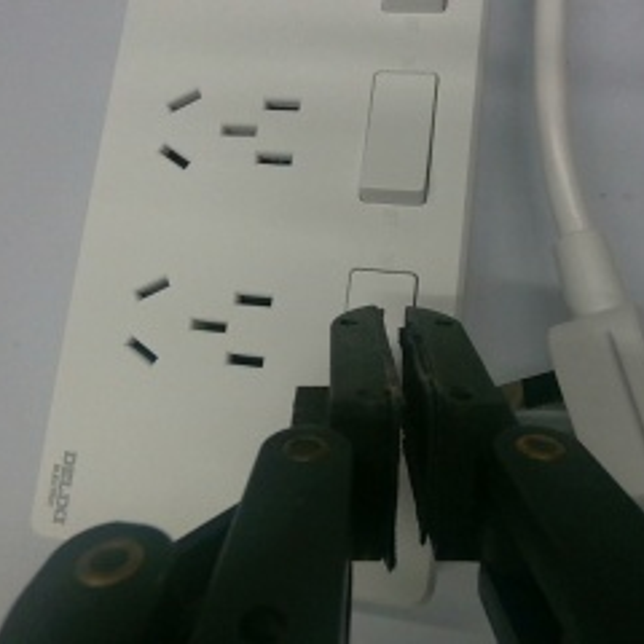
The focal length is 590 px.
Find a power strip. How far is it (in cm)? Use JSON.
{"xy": [280, 205], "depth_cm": 12.5}
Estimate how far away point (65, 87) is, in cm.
16.8
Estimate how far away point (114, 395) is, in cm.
12.4
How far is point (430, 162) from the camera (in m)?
0.12
